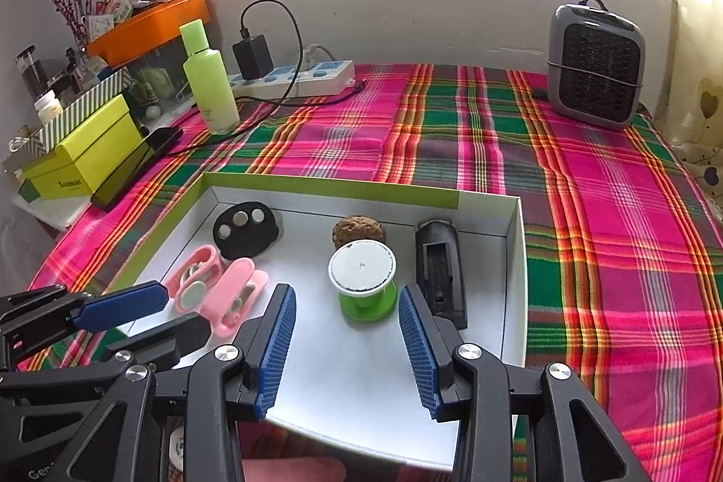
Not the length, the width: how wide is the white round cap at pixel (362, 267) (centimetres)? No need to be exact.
3 cm
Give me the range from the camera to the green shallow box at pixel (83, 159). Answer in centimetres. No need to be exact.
33 cm
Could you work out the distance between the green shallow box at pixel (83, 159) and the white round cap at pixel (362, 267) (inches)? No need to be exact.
17 in
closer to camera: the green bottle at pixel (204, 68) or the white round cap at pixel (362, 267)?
the white round cap
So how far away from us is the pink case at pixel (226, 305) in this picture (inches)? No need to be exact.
6 in
